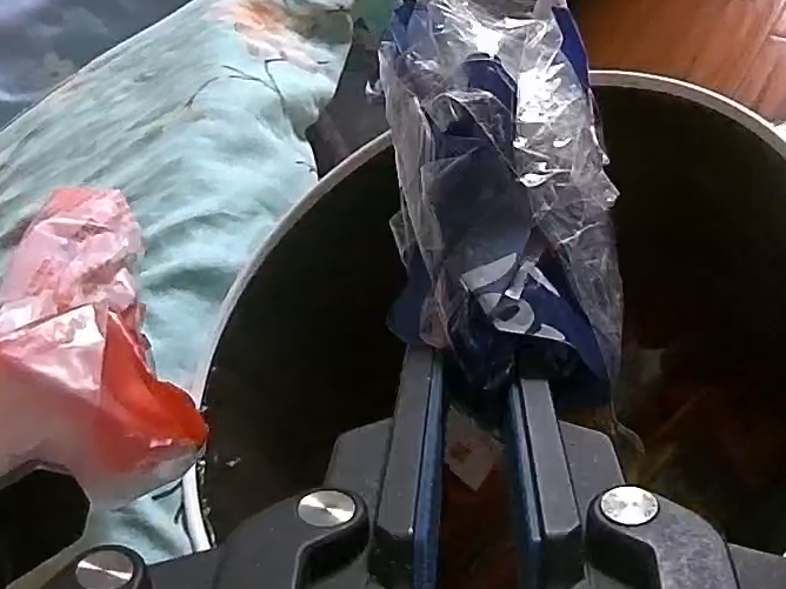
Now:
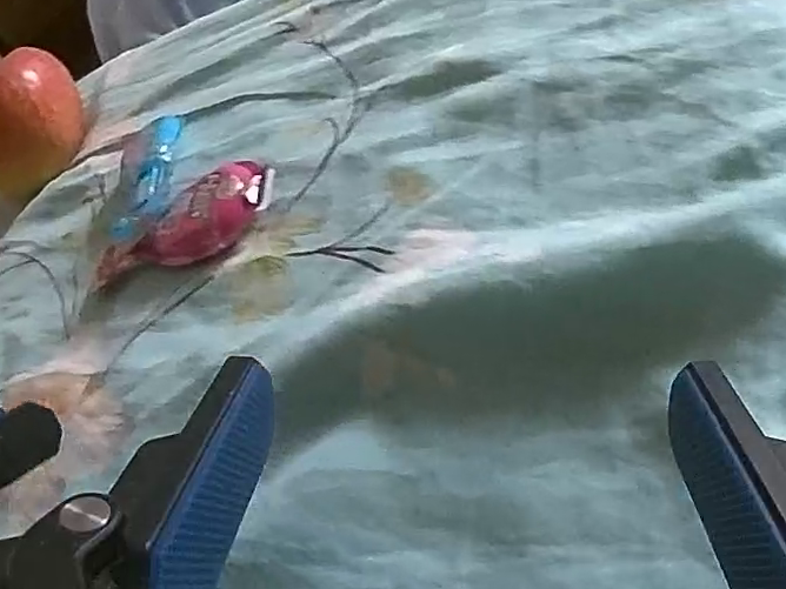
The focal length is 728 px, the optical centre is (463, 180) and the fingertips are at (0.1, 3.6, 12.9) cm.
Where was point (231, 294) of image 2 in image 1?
out of view
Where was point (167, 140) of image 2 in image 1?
out of view
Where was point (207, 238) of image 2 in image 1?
out of view
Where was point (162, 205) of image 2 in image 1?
out of view
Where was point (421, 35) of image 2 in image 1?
[19, 197]
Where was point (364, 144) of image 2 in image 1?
out of view
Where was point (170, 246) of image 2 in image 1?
out of view
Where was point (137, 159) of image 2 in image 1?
out of view
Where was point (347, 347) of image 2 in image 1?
out of view
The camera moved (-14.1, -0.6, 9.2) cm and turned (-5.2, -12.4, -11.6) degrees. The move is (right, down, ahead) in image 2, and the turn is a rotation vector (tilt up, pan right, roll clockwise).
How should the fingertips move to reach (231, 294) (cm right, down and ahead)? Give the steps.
Same point in image 1: out of view, so can't triangulate
Depth ≈ 24.1 cm
Right of the camera ≈ -8.0 cm
Down from the camera ≈ 4.0 cm
From the fingertips = (right, down, depth) − fingertips = (-8.0, 4.0, 24.1) − (0.1, 3.6, 12.9) = (-8.1, 0.4, 11.2) cm
Between the fingers? no
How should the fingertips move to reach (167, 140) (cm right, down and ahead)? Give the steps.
Same point in image 1: out of view, so can't triangulate
Depth ≈ 32.4 cm
Right of the camera ≈ -14.0 cm
Down from the camera ≈ -1.9 cm
From the fingertips = (right, down, depth) − fingertips = (-14.0, -1.9, 32.4) − (0.1, 3.6, 12.9) = (-14.1, -5.5, 19.5) cm
Between the fingers? no
